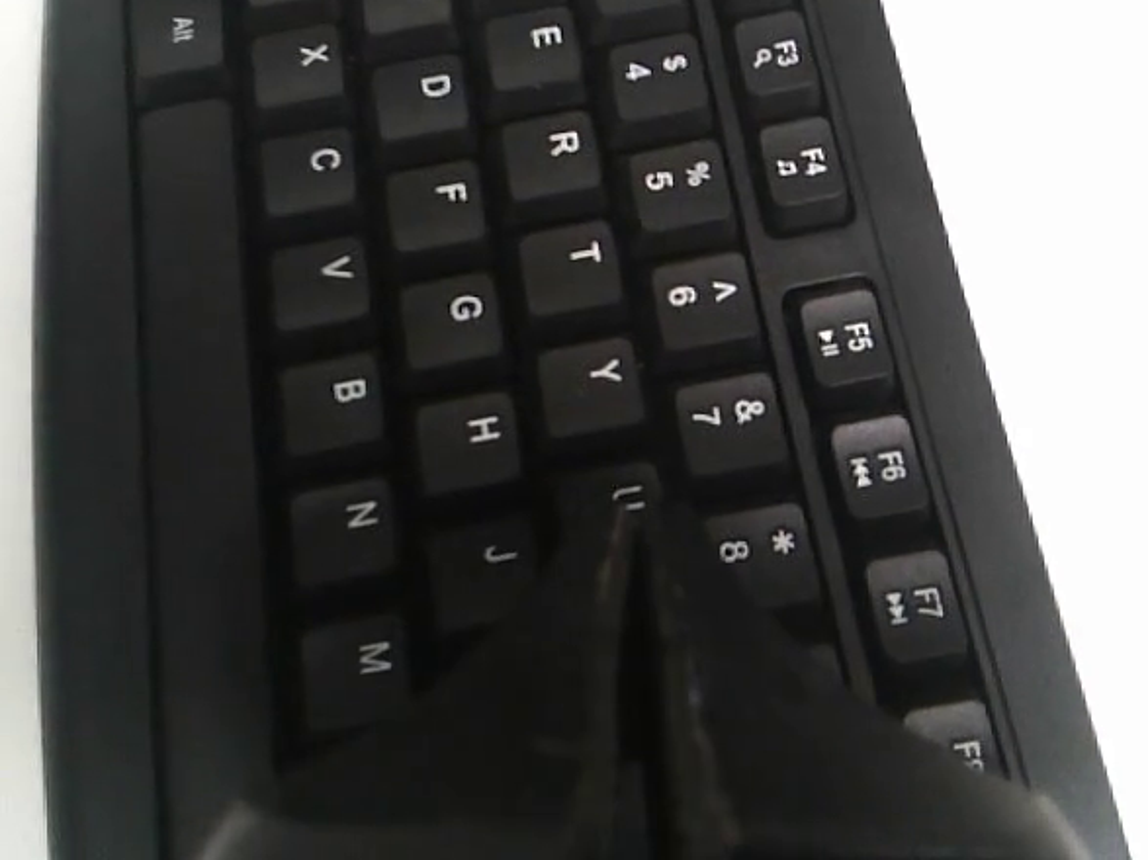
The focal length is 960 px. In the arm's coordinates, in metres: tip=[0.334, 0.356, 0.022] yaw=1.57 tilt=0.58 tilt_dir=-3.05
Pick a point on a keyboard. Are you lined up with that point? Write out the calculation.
Keyboard: at (505, 225)
Going straight down, the gripper lands at: (638, 618)
Offset right in the picture ≈ -0.022 m
Offset up in the picture ≈ 0.059 m
Picture right, in the arm's axes = (cos(yaw), sin(yaw)) = (cos(1.57), sin(1.57)) = (0.001, 1.000)
Picture up, in the arm's axes = (-sin(yaw), cos(yaw)) = (-1.000, 0.001)
Move = offset right × picture right + offset up × picture up = -0.022 × (0.001, 1.000) + 0.059 × (-1.000, 0.001) = (-0.059, -0.022) m
Target = tip + move = (0.334, 0.356) + (-0.059, -0.022) = (0.275, 0.334) m
Distance to move = √((-0.059)² + (-0.022)²) = 0.063 m
Lined up (within 0.02 m)? 0.063 ≥ 0.02, so no
